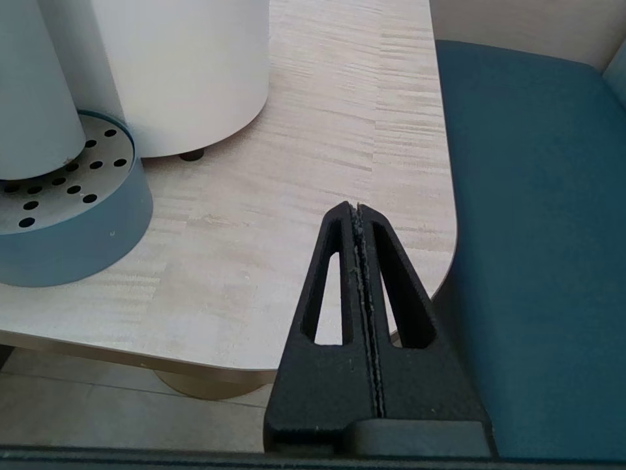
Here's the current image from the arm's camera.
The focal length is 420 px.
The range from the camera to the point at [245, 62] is 0.320 m.
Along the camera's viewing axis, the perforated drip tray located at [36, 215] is 0.231 m out.
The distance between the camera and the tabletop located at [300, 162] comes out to 0.356 m.
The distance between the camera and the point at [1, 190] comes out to 0.241 m.
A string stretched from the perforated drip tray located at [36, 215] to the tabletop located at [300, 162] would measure 0.197 m.
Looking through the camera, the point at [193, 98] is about 0.301 m away.
